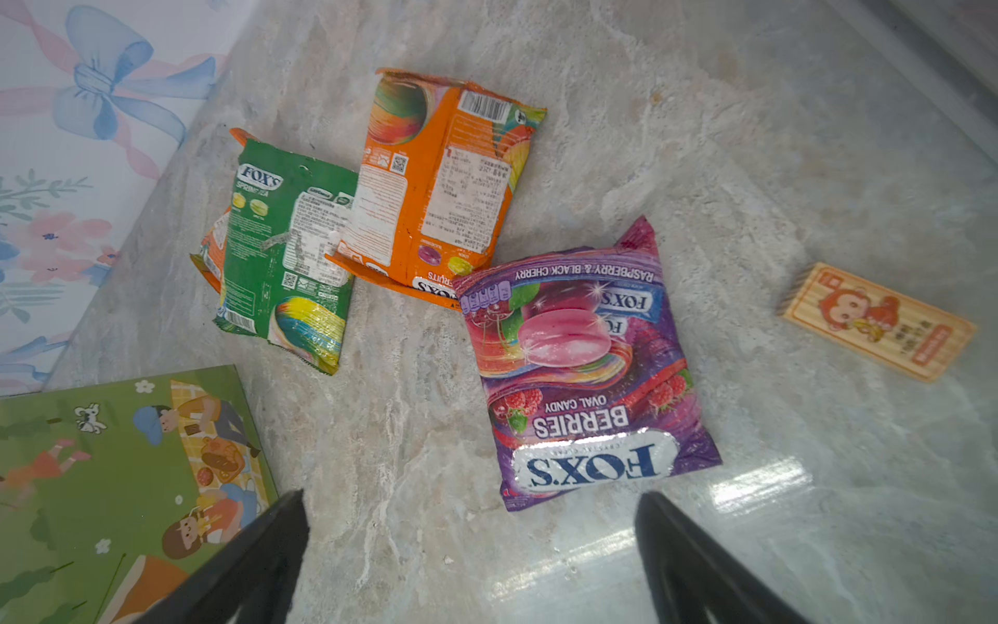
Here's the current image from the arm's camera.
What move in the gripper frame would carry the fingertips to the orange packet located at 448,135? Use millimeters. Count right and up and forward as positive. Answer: [-13, 81, 206]
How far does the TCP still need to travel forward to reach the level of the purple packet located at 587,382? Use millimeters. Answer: 100
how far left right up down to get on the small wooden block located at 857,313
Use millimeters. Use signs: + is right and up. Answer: [185, 12]
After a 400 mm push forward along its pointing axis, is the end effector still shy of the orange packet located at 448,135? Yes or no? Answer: No
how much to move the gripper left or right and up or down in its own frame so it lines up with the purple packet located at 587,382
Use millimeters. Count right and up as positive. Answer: [68, -37]
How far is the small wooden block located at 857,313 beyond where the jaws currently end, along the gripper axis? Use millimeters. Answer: 84
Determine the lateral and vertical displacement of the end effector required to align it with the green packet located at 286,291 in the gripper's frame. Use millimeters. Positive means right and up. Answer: [-159, -35]
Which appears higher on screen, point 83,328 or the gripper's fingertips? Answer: Point 83,328
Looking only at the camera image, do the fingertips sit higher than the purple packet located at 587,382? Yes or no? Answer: No
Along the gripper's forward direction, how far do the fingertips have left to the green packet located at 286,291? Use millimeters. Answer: 221
